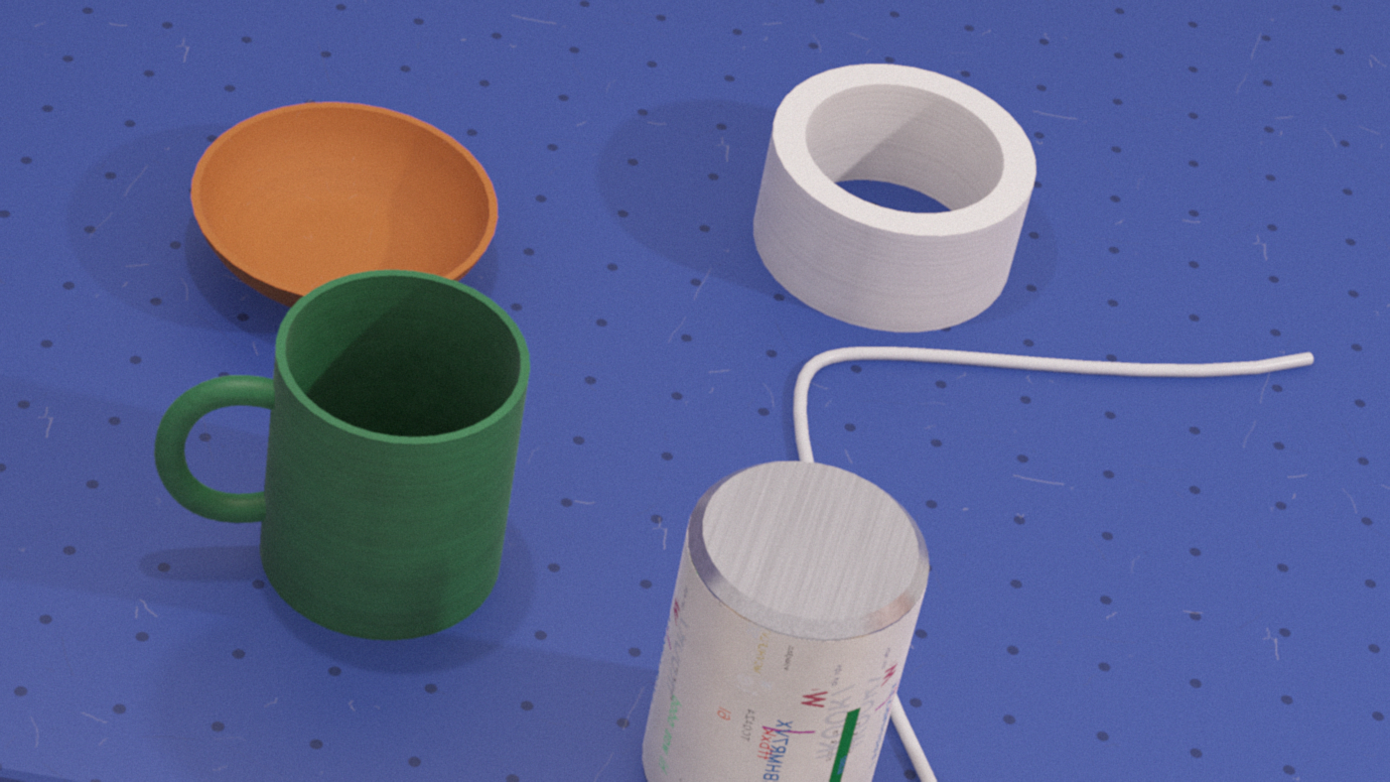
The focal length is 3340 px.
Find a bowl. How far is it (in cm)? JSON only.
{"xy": [340, 197], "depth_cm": 125.0}
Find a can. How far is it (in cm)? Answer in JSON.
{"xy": [785, 629], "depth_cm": 98.1}
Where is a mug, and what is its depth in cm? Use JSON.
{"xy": [360, 492], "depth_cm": 105.2}
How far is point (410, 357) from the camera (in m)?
1.117
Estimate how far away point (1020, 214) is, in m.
1.241
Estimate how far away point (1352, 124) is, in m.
1.383
